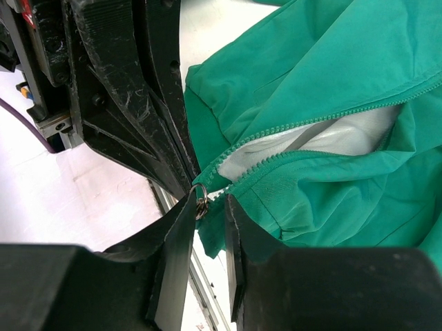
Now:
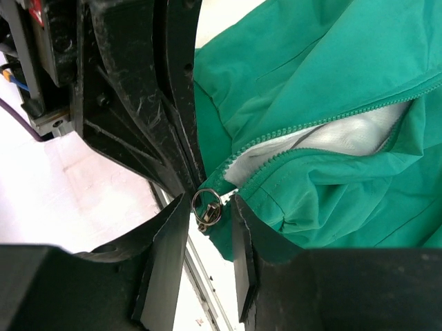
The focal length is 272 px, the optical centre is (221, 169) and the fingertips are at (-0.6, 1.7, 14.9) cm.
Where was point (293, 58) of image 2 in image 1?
[288, 71]
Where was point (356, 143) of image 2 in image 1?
[350, 144]
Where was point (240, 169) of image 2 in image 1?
[235, 164]
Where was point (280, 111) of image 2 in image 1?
[272, 111]
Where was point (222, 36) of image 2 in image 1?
[220, 52]
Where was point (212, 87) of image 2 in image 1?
[212, 99]
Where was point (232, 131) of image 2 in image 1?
[231, 137]
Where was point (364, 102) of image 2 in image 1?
[354, 104]
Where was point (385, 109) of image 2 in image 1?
[374, 112]
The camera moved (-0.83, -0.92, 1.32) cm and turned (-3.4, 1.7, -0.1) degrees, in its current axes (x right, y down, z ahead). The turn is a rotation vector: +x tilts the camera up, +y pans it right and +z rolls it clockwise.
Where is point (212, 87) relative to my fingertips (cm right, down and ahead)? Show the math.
In image 1: (212, 99)
Lens distortion: small
Without the rotation = (212, 99) rotated by (3.4, -1.7, 0.1) degrees = (204, 81)
Disparity in x = 204 - 212 = -8 px, too small to triangulate
Estimated depth ~ 24.6 cm
Right of the camera = (x - centre x) * depth / focal length = (212 - 221) * 24.6 / 272 = -0.8 cm
Down from the camera = (y - centre y) * depth / focal length = (87 - 169) * 24.6 / 272 = -7.4 cm
Offset = (right, down, depth) - fingertips = (-0.8, -7.4, 24.6) - (-0.6, 1.7, 14.9) = (-0.2, -9.1, 9.7) cm
Between the fingers? no
